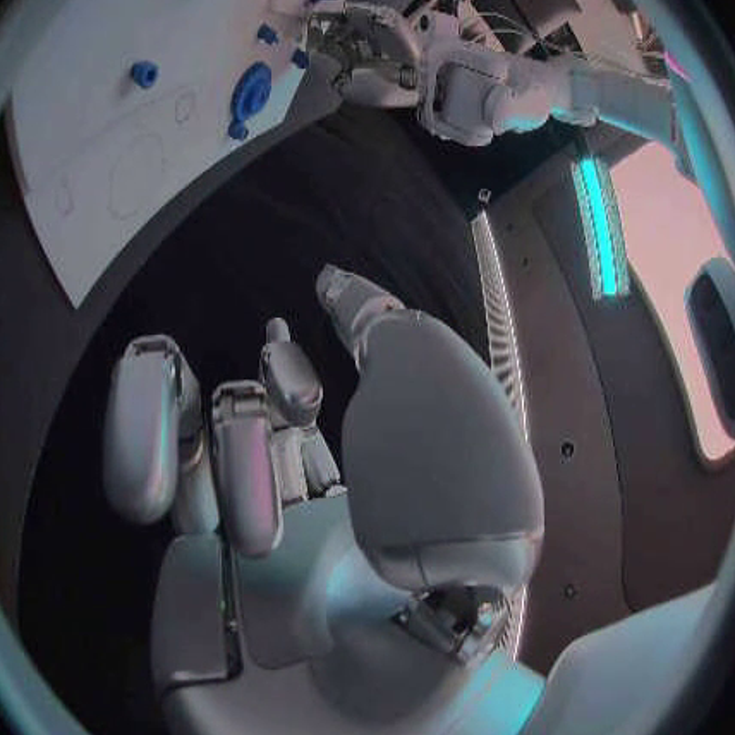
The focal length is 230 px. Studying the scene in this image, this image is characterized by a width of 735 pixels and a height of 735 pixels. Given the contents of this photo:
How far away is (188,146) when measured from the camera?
5.68 inches

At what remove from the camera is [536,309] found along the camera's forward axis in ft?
5.047

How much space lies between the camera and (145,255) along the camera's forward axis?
18.3 cm

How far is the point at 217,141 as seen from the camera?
18.5 centimetres

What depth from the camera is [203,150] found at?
0.172 metres

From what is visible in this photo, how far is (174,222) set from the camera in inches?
8.36

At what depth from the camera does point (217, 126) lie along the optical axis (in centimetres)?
16.6

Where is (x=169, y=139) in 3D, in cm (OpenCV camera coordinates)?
(-16.8, -15.9, 11.5)

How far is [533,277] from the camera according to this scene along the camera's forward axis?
5.429 feet

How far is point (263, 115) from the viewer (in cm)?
23.8
